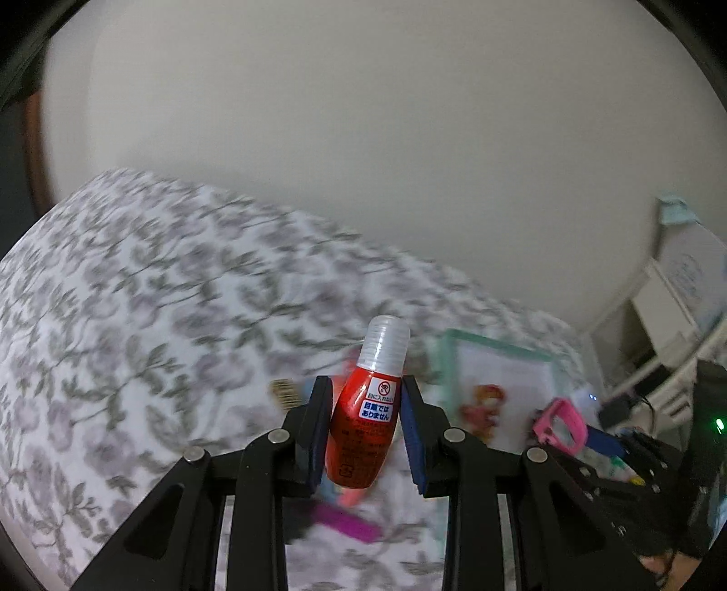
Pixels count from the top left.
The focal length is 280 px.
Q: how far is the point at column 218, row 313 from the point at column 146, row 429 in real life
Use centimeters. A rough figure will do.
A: about 17 centimetres
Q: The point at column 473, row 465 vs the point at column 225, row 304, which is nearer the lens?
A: the point at column 473, row 465
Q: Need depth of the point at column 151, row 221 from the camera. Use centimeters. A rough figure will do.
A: about 37 centimetres
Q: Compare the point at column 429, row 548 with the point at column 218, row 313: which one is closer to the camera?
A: the point at column 429, row 548
